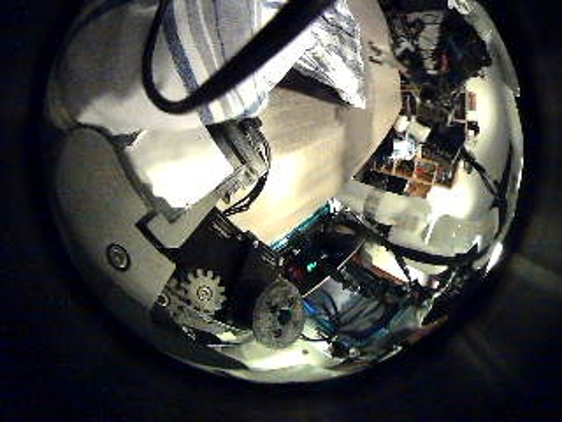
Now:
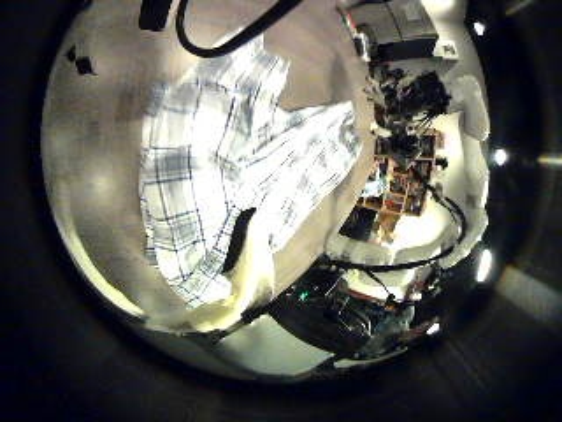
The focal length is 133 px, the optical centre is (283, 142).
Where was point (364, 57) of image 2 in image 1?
out of view
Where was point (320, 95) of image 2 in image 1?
out of view
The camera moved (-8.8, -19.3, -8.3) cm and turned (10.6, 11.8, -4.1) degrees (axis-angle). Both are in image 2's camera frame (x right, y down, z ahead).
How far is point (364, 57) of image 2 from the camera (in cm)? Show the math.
In image 1: out of view, so can't triangulate
Depth ≈ 56.4 cm
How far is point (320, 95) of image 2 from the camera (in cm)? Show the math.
In image 1: out of view, so can't triangulate
Depth ≈ 29.7 cm
